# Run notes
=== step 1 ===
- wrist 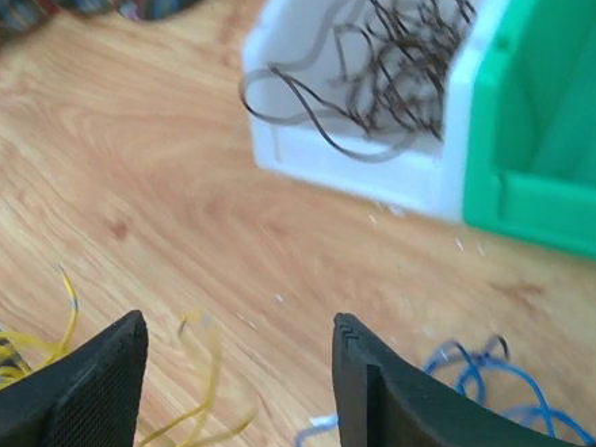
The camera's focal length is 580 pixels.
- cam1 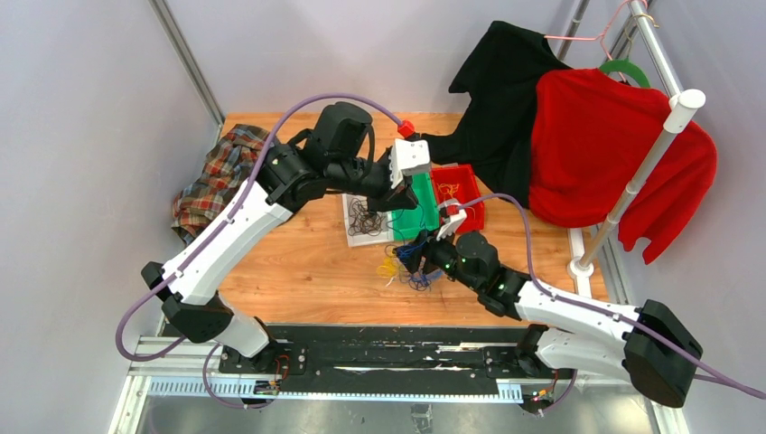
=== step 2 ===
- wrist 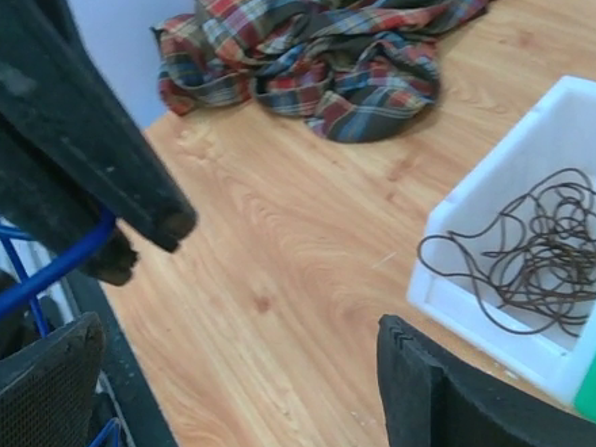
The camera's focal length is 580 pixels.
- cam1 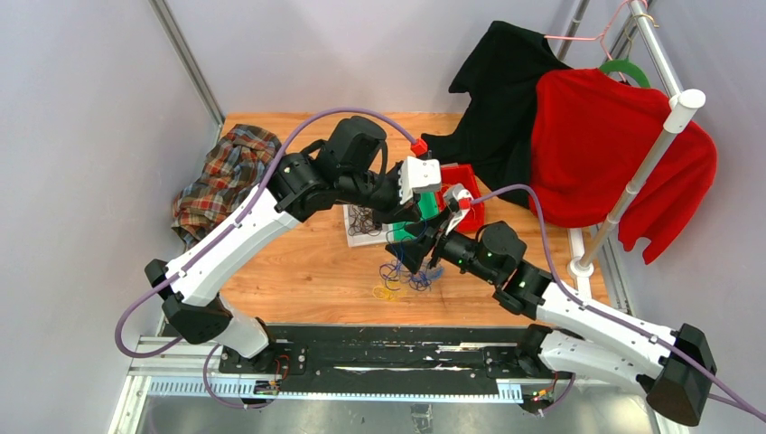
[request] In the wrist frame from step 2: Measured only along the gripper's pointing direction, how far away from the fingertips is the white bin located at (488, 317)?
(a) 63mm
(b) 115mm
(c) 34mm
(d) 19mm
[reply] (b)
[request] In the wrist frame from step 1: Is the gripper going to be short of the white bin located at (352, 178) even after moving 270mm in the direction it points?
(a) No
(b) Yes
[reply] (a)
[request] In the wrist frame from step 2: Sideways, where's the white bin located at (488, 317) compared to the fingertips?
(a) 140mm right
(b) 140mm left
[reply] (a)
